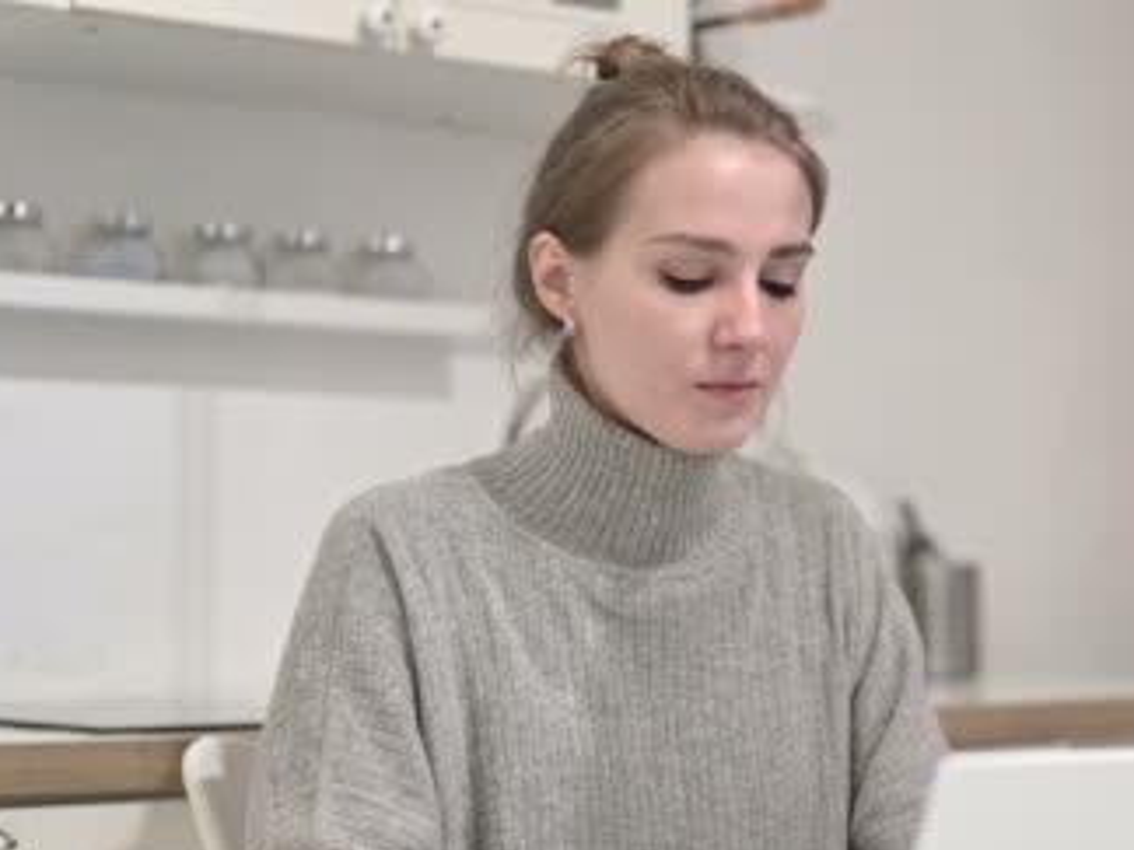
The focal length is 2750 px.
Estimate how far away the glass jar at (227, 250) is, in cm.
268.4
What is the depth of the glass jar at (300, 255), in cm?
276.0
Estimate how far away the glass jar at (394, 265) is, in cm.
281.2
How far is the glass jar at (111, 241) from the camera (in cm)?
262.3
